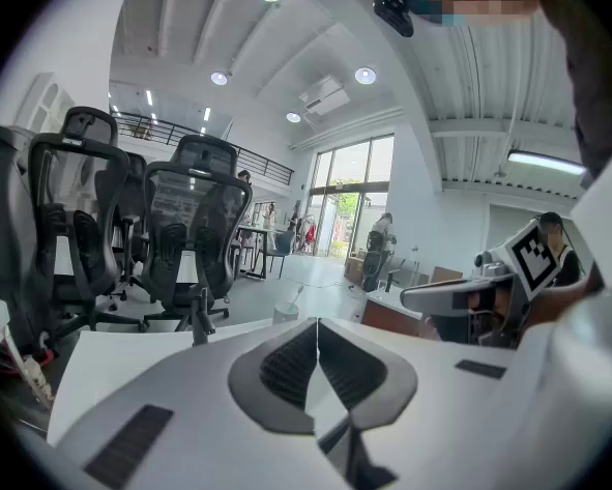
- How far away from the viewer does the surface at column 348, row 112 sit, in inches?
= 158.3
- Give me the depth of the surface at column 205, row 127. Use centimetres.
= 395.3
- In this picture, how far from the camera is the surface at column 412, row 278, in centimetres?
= 274.8
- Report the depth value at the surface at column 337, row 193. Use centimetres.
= 505.7
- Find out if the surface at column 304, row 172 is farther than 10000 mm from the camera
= no
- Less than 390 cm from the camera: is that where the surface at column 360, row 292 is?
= yes
